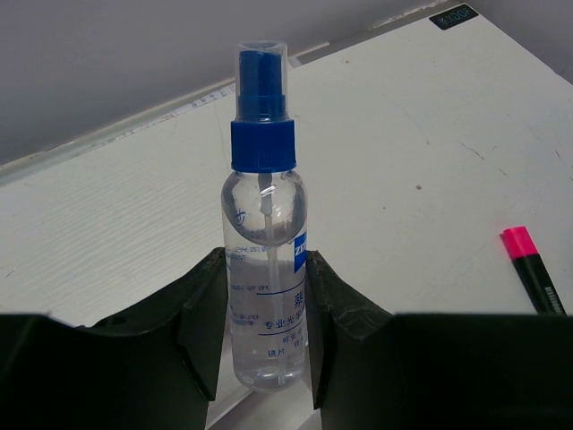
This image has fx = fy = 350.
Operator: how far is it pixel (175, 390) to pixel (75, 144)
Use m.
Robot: About 0.361 m, straight-line.
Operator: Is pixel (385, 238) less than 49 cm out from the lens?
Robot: yes
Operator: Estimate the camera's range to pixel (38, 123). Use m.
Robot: Maybe 0.333 m.
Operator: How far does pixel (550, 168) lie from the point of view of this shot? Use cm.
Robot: 45.3 cm.
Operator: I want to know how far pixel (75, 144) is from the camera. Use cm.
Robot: About 36.0 cm from the camera.
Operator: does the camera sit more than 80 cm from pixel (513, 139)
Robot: no
